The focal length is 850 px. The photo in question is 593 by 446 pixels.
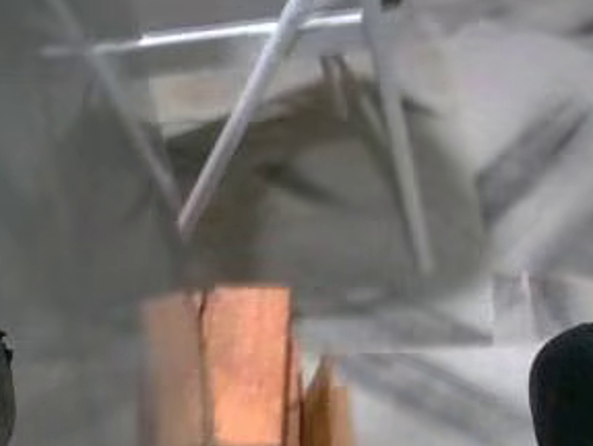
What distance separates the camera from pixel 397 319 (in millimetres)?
1067

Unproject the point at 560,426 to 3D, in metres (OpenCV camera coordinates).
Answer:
(0.030, 0.023, 0.096)

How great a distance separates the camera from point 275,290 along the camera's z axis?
33.18 inches

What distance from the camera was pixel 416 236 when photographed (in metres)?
1.08

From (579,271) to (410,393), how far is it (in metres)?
0.30

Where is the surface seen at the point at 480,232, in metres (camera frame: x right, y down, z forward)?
(0.250, 0.015, 1.189)

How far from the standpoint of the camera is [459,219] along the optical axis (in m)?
1.21

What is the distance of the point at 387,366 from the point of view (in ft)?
3.31

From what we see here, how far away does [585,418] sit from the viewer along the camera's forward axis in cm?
9.0

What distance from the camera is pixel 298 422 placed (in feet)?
2.79

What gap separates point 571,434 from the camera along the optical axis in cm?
9.3

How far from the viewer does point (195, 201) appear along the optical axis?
931 mm

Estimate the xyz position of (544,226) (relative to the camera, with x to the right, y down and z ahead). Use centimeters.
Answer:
(33.6, 0.7, 119.3)

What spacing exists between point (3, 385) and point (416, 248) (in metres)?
1.02
